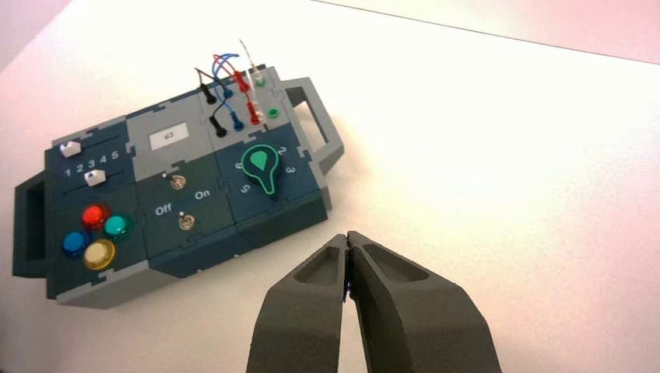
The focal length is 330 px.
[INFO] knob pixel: 262,167
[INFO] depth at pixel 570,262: 38.9 centimetres
